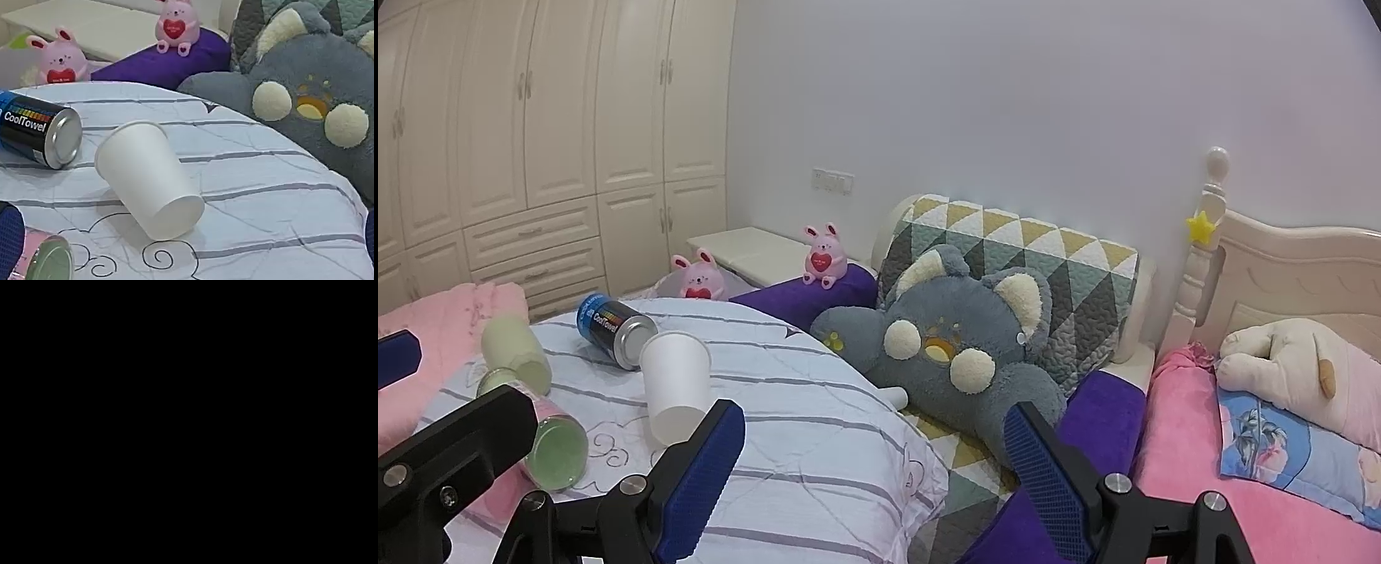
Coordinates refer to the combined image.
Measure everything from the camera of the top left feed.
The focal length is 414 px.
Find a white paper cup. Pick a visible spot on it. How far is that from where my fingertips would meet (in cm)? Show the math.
Where the fingertips would meet: at (191, 192), depth ≈ 13.1 cm
White paper cup: at (151, 181), depth ≈ 31.7 cm
Forward = object depth − fingertip depth = 31.7 − 13.1 = 18.6 cm
Right of the fingertips ≈ -3.1 cm
Down from the fingertips ≈ 4.1 cm
Straight-line distance = √(forward² + right² + down²) = √(18.6² + (-3.1)² + 4.1²) = 19.3 cm
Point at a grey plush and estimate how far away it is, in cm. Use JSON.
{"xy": [321, 107], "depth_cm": 85.4}
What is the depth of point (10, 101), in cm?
40.8
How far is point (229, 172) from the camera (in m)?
0.401
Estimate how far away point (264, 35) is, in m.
1.003
